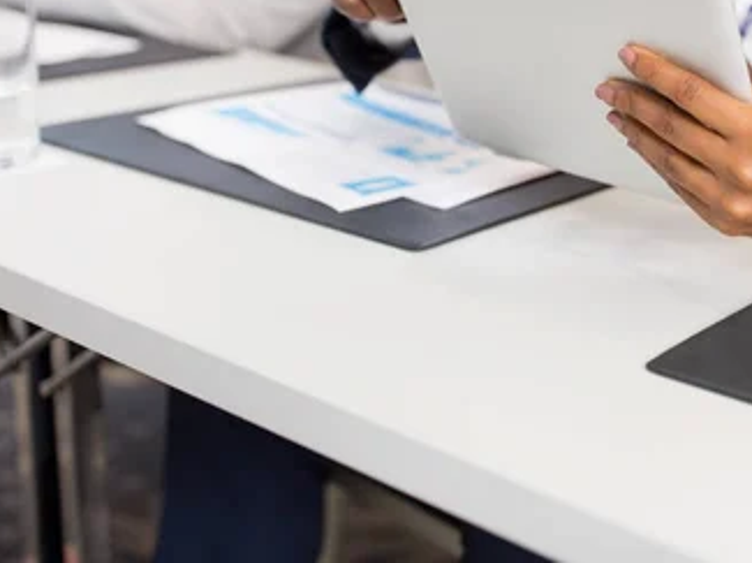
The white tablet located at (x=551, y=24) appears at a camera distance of 120 centimeters.
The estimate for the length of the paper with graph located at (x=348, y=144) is 29 centimeters.
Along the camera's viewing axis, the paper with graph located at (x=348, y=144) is 147 centimeters out.
